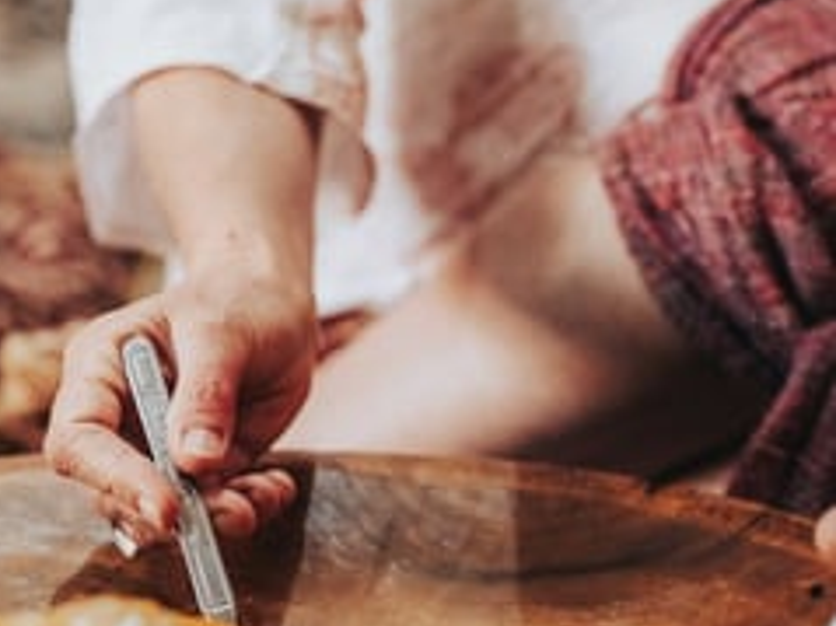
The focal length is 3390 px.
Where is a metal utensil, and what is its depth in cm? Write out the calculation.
Pixel: (187, 491)
Endpoints: (131, 340), (232, 624)
Span in the image = sqrt((232 - 131)**2 + (624 - 340)**2) = 301 px
Physical span ~ 9.8 cm
Depth = focal length * physical span / span in the image = 3390 * 9.8 / 301 = 110.4 cm
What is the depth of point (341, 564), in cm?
116.7
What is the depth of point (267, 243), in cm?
124.2
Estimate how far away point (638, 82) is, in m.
1.371
